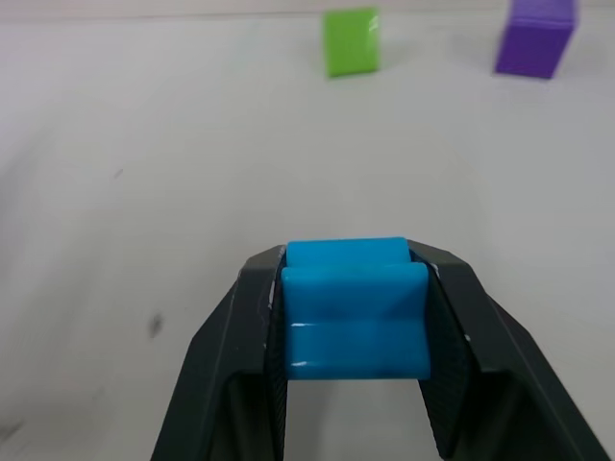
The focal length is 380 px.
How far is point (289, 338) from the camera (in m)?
0.075
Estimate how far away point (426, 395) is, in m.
0.074
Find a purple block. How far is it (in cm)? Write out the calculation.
Location: (539, 31)
Opposite edges: (506, 29), (566, 43)
Apparent size = √((566 − 506)² + (43 − 29)²) = 62 px
Actual size ≈ 3.1 cm
Depth = focal length × actual size / apparent size = 380 × 3.1 / 62 = 19.0 cm
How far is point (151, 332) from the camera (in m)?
0.131
